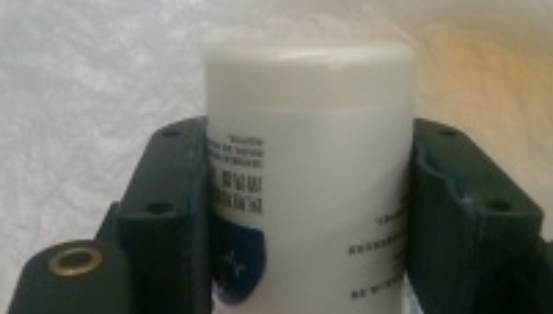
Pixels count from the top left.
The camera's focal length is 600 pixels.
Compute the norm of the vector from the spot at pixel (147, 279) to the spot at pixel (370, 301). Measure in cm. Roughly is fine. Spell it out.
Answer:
four centimetres
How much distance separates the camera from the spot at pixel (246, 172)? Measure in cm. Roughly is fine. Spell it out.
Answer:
nine centimetres
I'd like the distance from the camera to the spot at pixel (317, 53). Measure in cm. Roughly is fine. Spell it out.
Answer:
nine centimetres
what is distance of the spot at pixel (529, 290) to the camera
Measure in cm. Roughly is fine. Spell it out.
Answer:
eight centimetres
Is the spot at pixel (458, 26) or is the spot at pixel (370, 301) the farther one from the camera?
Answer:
the spot at pixel (458, 26)
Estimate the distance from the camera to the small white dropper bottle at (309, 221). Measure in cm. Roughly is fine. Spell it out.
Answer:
nine centimetres
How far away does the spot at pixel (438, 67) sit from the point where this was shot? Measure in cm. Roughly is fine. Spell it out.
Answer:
nineteen centimetres
